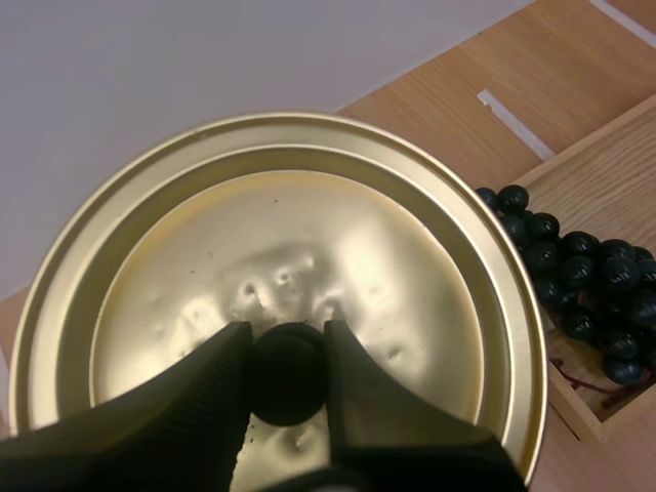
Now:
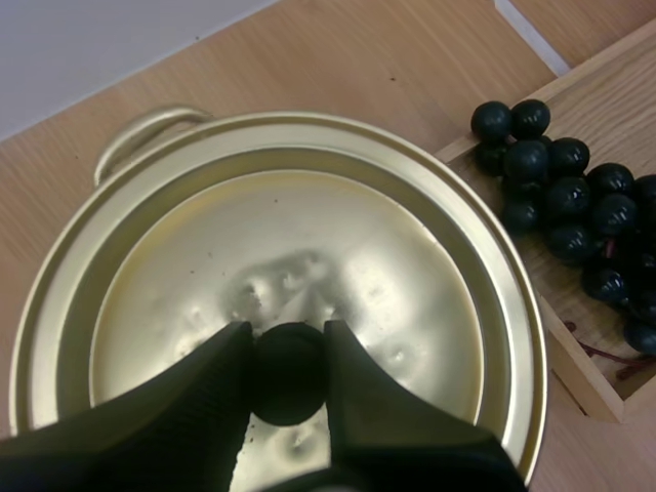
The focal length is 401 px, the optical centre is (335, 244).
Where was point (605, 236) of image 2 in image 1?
[574, 288]
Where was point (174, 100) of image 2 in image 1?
hidden
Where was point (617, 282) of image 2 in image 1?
[587, 324]
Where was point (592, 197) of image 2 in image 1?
[559, 257]
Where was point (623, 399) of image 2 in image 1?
[601, 422]
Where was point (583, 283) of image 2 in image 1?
[563, 326]
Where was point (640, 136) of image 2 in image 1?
[615, 207]
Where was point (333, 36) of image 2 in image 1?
hidden
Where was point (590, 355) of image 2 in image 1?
[576, 386]
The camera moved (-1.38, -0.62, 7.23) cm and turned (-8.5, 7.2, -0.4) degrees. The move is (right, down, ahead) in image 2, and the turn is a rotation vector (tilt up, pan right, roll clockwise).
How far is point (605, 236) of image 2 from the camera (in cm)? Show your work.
Same point in image 1: (574, 288)
Lens distortion: small
Without the rotation = (574, 288) rotated by (8.5, -7.2, 0.4) degrees = (509, 229)
Shift in x = 509 - 605 = -96 px
Pixels from centre = 509 - 335 = 174 px
Depth = (focal length × move right - pixels from centre × move ahead) / shift = (401 × (-1.38) - 174 × 7.23) / (-96) = (-553.38 - 1258.02) / (-96) = -1811.4 / (-96) = 18.9 cm
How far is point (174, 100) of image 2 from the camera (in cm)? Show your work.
Same point in image 1: hidden, so can't triangulate
Depth by eye ≈ 23.8 cm
